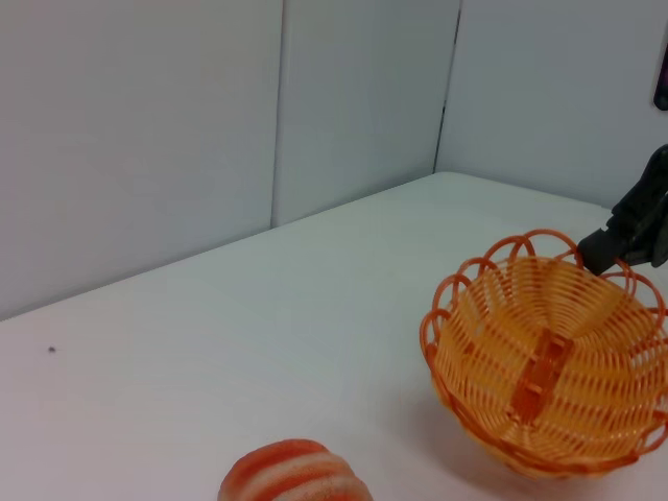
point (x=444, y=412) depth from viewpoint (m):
0.378
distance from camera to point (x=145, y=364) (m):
0.395
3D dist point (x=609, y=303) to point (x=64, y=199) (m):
0.355
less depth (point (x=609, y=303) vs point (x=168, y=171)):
point (x=609, y=303)
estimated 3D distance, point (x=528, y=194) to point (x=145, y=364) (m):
0.598
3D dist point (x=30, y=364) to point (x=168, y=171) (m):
0.184
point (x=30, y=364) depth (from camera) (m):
0.385
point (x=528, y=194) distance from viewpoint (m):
0.836
